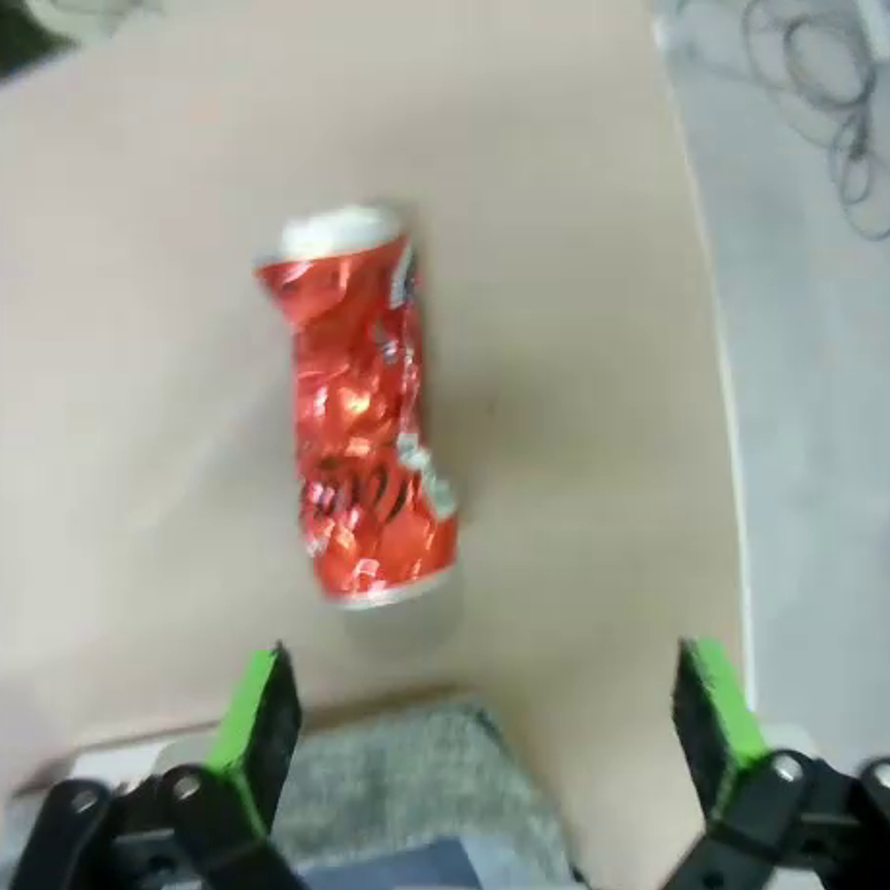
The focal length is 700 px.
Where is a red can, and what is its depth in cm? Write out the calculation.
Position in the image: (362, 461)
Opposite edges: (328, 214), (393, 601)
Apparent size = sqrt((393 - 328)^2 + (601 - 214)^2) = 392 px
Real size ≈ 12.8 cm
Depth = focal length * real size / apparent size = 700 * 12.8 / 392 = 22.9 cm
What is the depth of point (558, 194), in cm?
24.4
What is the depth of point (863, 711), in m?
1.403
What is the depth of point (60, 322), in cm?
24.0
